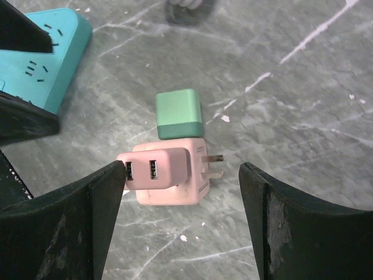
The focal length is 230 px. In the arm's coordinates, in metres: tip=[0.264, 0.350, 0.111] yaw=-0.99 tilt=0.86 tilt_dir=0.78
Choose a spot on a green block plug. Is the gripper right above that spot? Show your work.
Green block plug: pixel (179, 113)
Going straight down, the gripper lands at: (199, 155)
Error right in the picture ≈ -0.024 m
Error up in the picture ≈ 0.037 m
Picture right, in the arm's axes = (cos(yaw), sin(yaw)) = (cos(-0.99), sin(-0.99)) = (0.549, -0.836)
Picture up, in the arm's axes = (-sin(yaw), cos(yaw)) = (0.836, 0.549)
Move = error right * picture right + error up * picture up = -0.024 * (0.549, -0.836) + 0.037 * (0.836, 0.549) = (0.018, 0.040) m
New position = tip + move = (0.264, 0.350) + (0.018, 0.040) = (0.282, 0.390) m
Length of the move = sqrt(0.018^2 + 0.040^2) = 0.044 m
Lined up (within 0.02 m)? 0.044 >= 0.02, so no
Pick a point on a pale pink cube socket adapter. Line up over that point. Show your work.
Pale pink cube socket adapter: pixel (174, 192)
Going straight down, the gripper lands at: (199, 155)
Error right in the picture ≈ -0.018 m
Error up in the picture ≈ -0.029 m
Picture right, in the arm's axes = (cos(yaw), sin(yaw)) = (cos(-0.99), sin(-0.99)) = (0.549, -0.836)
Picture up, in the arm's axes = (-sin(yaw), cos(yaw)) = (0.836, 0.549)
Move = error right * picture right + error up * picture up = -0.018 * (0.549, -0.836) + (-0.029) * (0.836, 0.549) = (-0.034, -0.001) m
New position = tip + move = (0.264, 0.350) + (-0.034, -0.001) = (0.230, 0.349) m
Length of the move = sqrt((-0.034)^2 + (-0.001)^2) = 0.034 m
Lined up to begin with (within 0.02 m)? 0.034 >= 0.02, so no
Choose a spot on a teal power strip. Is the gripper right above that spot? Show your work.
Teal power strip: pixel (58, 67)
Going straight down, the gripper lands at: (199, 155)
Error right in the picture ≈ -0.158 m
Error up in the picture ≈ 0.088 m
Picture right, in the arm's axes = (cos(yaw), sin(yaw)) = (cos(-0.99), sin(-0.99)) = (0.549, -0.836)
Picture up, in the arm's axes = (-sin(yaw), cos(yaw)) = (0.836, 0.549)
Move = error right * picture right + error up * picture up = -0.158 * (0.549, -0.836) + 0.088 * (0.836, 0.549) = (-0.013, 0.180) m
New position = tip + move = (0.264, 0.350) + (-0.013, 0.180) = (0.251, 0.530) m
Length of the move = sqrt((-0.013)^2 + 0.180^2) = 0.180 m
Lined up (within 0.02 m)? 0.180 >= 0.02, so no
